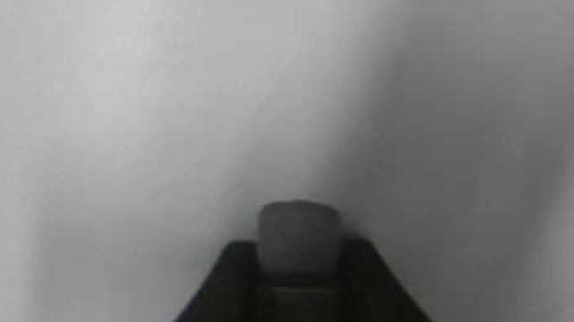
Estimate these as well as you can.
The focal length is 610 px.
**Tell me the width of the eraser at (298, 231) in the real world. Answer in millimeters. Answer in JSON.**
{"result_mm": 15}

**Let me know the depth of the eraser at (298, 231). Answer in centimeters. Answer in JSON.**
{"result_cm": 10.9}

